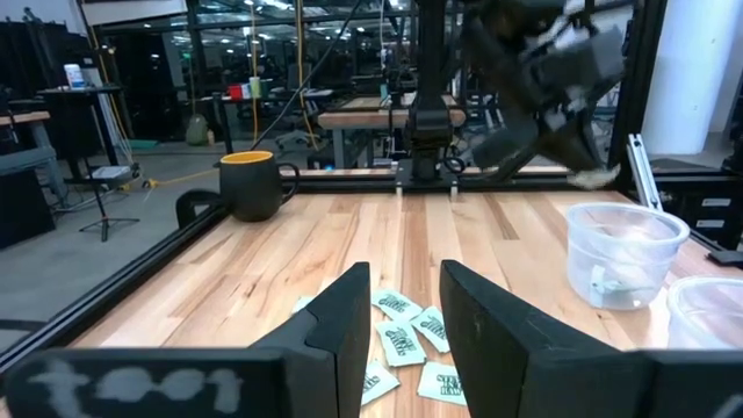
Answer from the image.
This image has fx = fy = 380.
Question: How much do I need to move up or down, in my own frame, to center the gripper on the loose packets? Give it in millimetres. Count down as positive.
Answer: 176

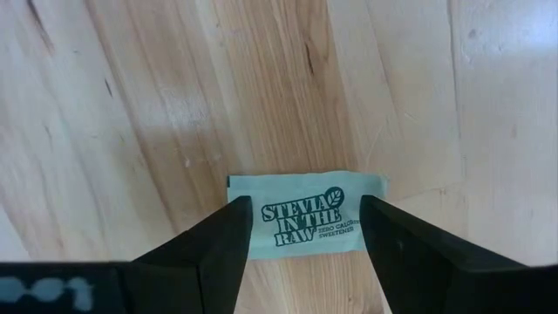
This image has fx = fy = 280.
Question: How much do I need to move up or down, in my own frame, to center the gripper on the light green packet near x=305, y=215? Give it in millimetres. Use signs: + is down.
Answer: 2

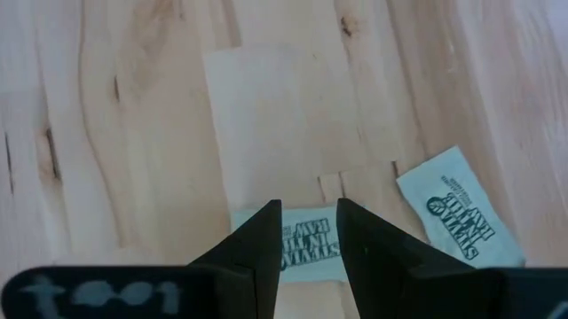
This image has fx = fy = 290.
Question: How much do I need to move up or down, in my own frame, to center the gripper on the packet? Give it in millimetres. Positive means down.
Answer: 26

